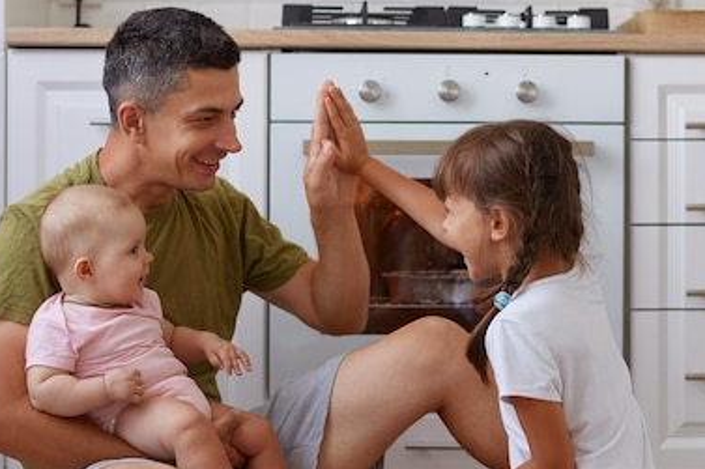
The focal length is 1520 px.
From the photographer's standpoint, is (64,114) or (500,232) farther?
(64,114)

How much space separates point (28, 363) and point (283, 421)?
0.43m

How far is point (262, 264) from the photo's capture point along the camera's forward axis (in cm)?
237

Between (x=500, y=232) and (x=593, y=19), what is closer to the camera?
(x=500, y=232)

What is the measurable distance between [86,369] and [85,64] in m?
0.82

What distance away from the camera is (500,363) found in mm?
1973

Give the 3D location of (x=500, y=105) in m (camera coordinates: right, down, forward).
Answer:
(0.26, -0.23, 2.74)

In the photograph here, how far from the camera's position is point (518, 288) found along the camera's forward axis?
80.1 inches

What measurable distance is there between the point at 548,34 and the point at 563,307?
88 cm

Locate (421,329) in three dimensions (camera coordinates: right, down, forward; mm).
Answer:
(101, 140, 2227)

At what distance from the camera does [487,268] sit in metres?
2.05

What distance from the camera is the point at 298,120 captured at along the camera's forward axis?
8.95ft

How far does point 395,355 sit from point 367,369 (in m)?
0.05

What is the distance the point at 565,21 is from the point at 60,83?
3.14ft

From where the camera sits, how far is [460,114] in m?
2.74

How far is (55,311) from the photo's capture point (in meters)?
2.04

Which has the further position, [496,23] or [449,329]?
[496,23]

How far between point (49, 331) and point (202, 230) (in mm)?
364

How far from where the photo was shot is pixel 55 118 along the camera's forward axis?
2.70 metres

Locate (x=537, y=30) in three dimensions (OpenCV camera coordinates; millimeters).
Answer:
(334, -368, 2773)

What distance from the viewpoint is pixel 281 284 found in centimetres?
238
